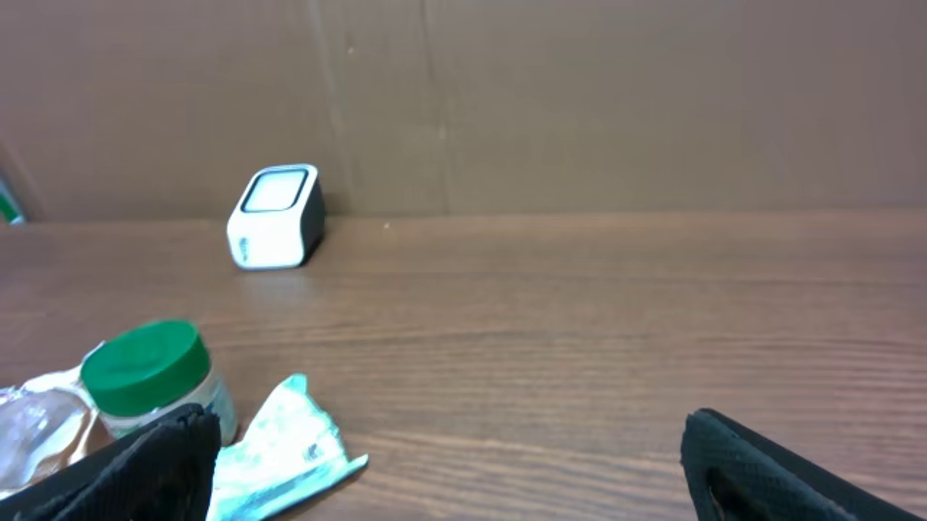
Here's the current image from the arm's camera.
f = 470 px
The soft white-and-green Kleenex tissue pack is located 8.8 inches from the end effector's fingertips.
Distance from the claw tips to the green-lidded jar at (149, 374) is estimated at 9.9 inches.
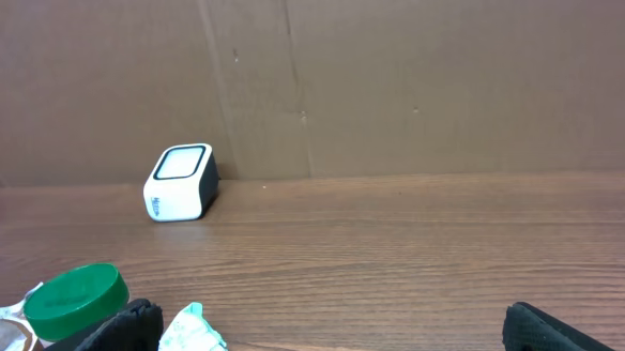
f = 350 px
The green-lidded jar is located 10.8 inches from the end effector's fingertips.
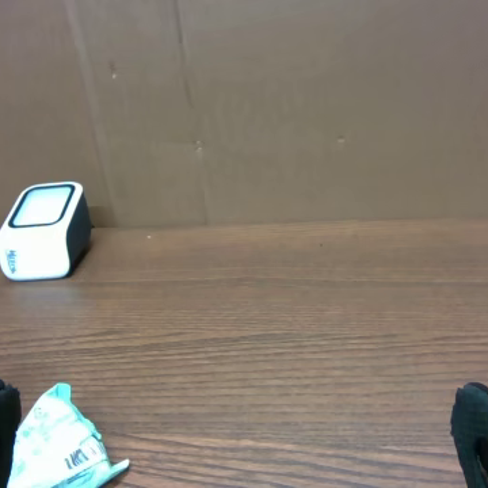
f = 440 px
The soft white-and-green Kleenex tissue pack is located 9.3 inches from the end effector's fingertips.
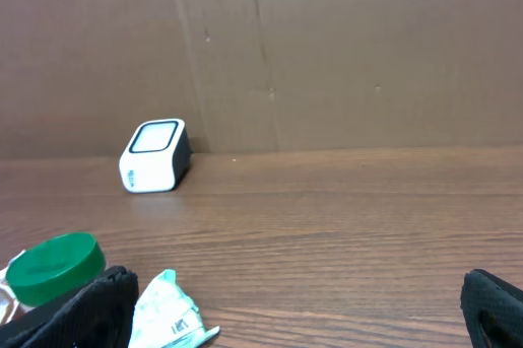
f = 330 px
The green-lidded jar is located 10.8 inches from the end effector's fingertips.
